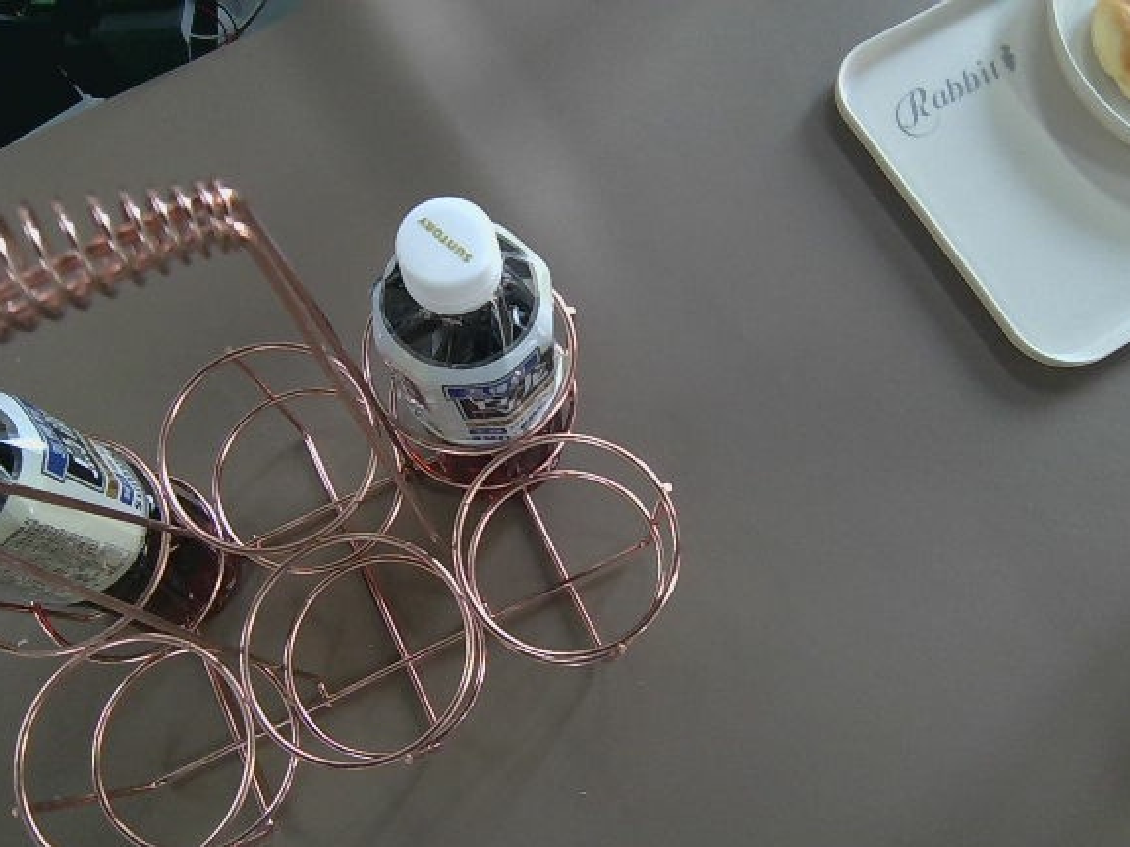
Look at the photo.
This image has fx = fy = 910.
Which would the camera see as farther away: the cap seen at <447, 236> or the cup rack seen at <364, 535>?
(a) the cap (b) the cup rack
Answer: b
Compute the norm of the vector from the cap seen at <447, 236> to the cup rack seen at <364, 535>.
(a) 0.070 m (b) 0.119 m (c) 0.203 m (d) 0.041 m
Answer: c
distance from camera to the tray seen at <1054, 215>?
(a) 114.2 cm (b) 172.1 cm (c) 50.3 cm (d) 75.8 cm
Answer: c
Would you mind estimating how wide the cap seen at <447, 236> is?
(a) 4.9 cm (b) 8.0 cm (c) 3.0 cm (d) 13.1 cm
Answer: c
